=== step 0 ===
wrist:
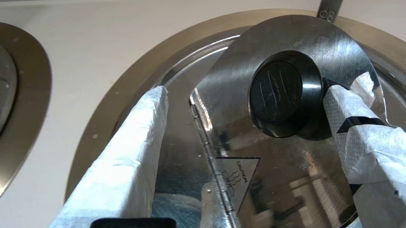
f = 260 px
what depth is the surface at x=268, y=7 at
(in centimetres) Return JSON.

{"estimate_cm": 25.2}

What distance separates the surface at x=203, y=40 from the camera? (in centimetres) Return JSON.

{"estimate_cm": 23.4}

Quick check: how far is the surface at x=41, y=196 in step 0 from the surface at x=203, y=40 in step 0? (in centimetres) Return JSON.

{"estimate_cm": 17.5}

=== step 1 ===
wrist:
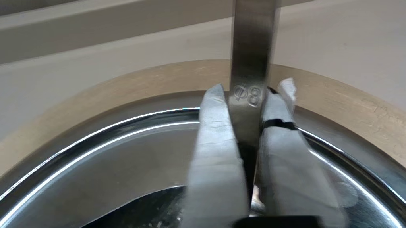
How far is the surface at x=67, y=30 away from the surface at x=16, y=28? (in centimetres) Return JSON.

{"estimate_cm": 3.1}

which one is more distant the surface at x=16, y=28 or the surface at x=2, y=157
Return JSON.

{"estimate": "surface at x=16, y=28"}

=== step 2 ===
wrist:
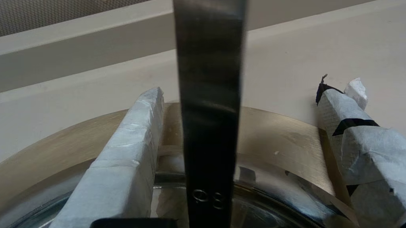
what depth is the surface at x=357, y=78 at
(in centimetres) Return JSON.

{"estimate_cm": 13.2}

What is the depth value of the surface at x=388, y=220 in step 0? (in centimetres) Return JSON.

{"estimate_cm": 6.6}

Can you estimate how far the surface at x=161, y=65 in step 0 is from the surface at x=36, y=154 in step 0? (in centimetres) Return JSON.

{"estimate_cm": 12.1}

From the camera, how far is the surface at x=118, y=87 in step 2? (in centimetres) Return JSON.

{"estimate_cm": 15.8}

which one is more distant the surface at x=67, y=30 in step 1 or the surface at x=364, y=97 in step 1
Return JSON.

{"estimate": "surface at x=67, y=30 in step 1"}

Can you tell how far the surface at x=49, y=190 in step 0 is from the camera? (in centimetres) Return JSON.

{"estimate_cm": 19.2}

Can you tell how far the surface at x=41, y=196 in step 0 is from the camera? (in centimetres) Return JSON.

{"estimate_cm": 19.1}

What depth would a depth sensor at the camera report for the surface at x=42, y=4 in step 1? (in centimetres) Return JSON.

{"estimate_cm": 19.7}

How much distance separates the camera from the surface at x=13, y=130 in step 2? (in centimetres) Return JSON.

{"estimate_cm": 15.7}

